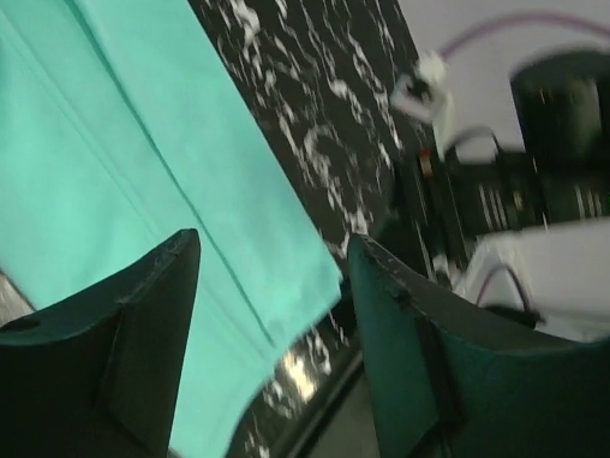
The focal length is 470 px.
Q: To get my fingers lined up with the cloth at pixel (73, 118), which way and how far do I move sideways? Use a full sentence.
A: The side-to-side move that centers the gripper on the cloth at pixel (73, 118) is 5.6 inches left.
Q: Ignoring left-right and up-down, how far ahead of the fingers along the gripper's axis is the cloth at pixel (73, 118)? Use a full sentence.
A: The forward distance from the fingertips along the tool axis to the cloth at pixel (73, 118) is 6.3 inches.
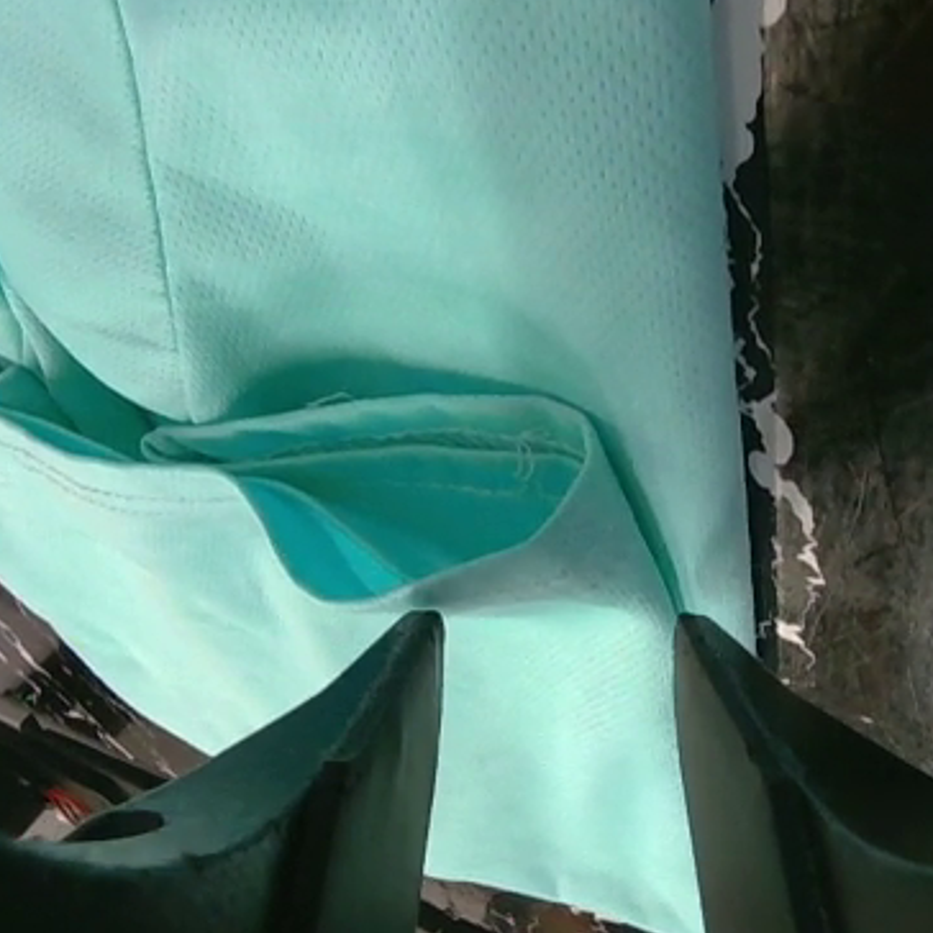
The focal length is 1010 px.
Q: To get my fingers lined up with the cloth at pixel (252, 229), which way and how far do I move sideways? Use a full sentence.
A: The side-to-side move that centers the gripper on the cloth is 1.7 inches left.
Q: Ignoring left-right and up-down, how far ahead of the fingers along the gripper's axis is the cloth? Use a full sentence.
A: The forward distance from the fingertips along the tool axis to the cloth is 1.8 inches.
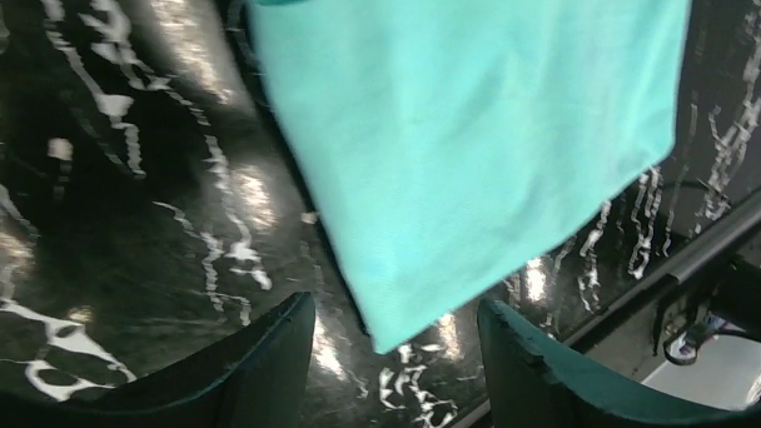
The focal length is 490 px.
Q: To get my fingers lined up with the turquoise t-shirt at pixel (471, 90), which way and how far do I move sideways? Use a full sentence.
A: The side-to-side move that centers the gripper on the turquoise t-shirt is 1.2 inches right.
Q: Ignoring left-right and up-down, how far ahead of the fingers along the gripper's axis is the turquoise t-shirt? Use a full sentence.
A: The forward distance from the fingertips along the tool axis to the turquoise t-shirt is 4.0 inches.
